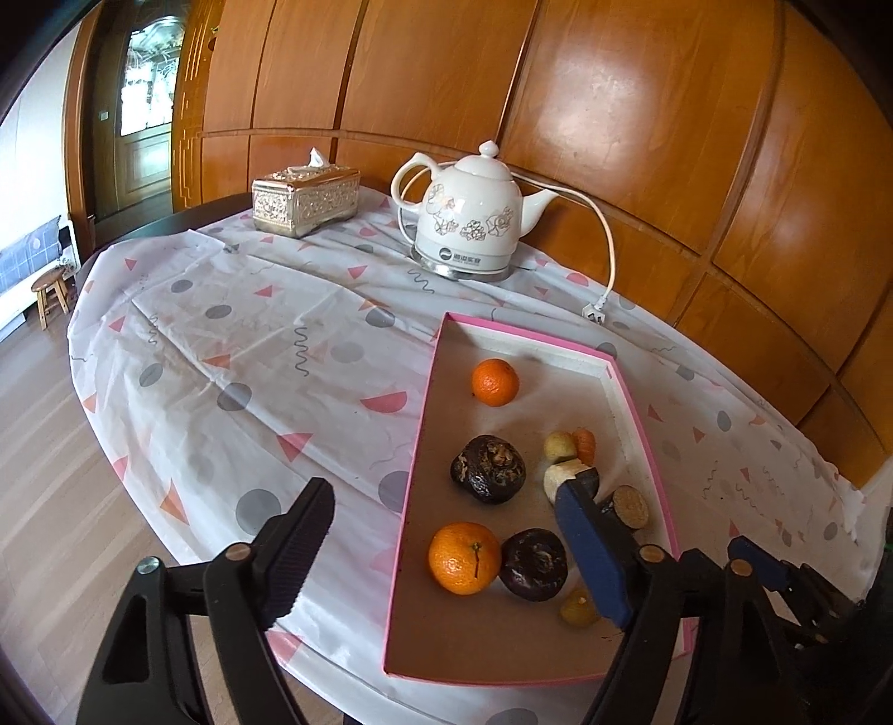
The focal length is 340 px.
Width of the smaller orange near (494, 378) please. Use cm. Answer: Best guess: 3.8 centimetres.
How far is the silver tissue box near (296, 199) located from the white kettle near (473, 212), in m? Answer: My estimate is 0.272 metres.
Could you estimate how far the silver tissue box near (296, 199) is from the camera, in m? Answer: About 0.431 metres from the camera.
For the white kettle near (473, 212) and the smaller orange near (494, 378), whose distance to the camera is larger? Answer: The white kettle is the farther one.
